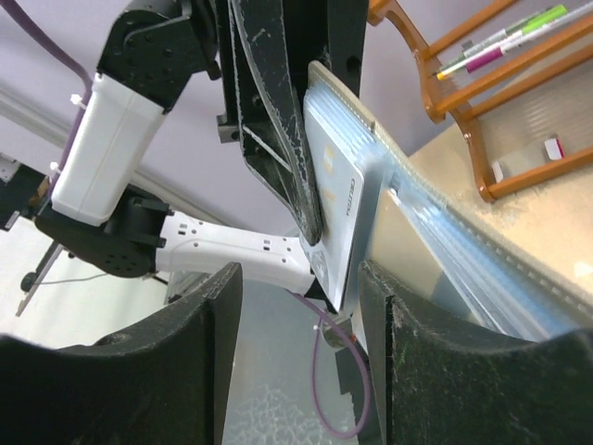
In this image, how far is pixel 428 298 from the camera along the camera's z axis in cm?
10.9

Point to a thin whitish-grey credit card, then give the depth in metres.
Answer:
(335, 199), 0.148 metres

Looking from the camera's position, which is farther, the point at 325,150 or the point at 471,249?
the point at 325,150

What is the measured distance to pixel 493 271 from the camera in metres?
0.09

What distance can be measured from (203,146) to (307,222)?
572 millimetres

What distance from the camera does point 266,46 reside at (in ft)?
0.51

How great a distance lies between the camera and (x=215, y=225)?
1.506ft

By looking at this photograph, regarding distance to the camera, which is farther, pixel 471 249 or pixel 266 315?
pixel 266 315

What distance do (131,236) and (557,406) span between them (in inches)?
16.71

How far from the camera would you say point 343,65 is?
16.9 centimetres

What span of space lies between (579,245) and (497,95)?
28.1cm

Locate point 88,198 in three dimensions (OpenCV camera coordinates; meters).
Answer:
(-0.212, -0.028, 0.357)

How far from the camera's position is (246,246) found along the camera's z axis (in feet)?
1.49

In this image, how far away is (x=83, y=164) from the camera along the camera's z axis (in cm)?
32.8

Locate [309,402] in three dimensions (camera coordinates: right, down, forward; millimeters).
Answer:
(11, 274, 566)

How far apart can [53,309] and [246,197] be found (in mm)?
2321

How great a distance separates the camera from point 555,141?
18.04 inches

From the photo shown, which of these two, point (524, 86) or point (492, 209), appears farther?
point (524, 86)
